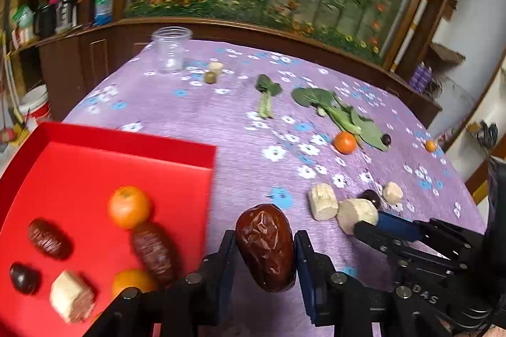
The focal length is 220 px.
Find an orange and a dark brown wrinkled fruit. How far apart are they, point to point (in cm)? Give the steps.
Orange: at (128, 205), depth ≈ 14.1 cm
Dark brown wrinkled fruit: at (264, 237), depth ≈ 10.3 cm
Gap across the image ≈ 10.4 cm
Depth gap = 14.1 - 10.3 = 3.8 cm
Total distance = sqrt(gap across the image^2 + depth gap^2) = sqrt(10.4^2 + 3.8^2) = 11.1 cm
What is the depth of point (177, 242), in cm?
16.4
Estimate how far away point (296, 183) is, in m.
0.248
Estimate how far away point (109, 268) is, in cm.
12.7
